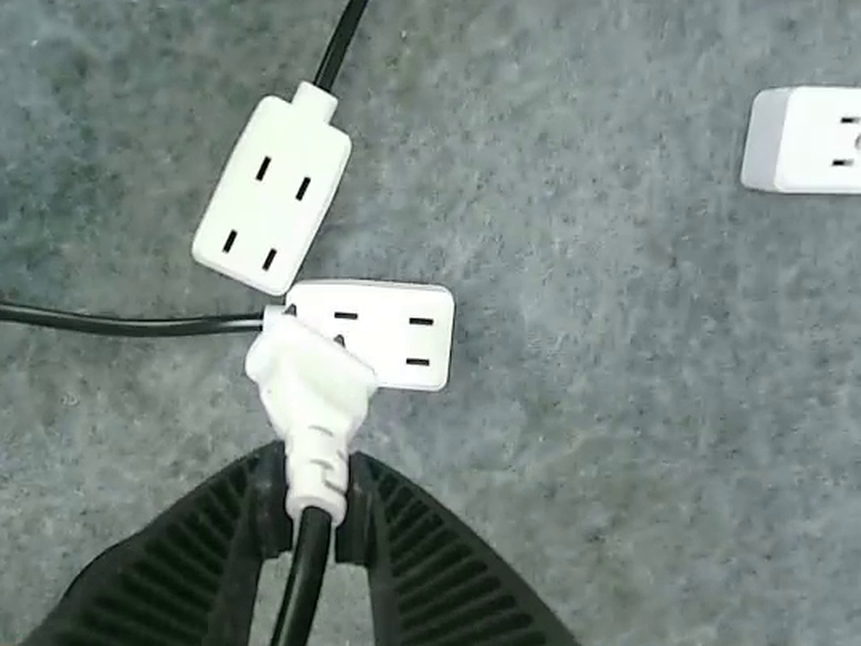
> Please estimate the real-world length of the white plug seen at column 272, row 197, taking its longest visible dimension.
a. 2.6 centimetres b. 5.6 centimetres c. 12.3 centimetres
b.
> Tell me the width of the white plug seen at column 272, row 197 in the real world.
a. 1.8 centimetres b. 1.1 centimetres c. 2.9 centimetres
c.
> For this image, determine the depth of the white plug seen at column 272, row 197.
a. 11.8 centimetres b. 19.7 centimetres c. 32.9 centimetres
b.
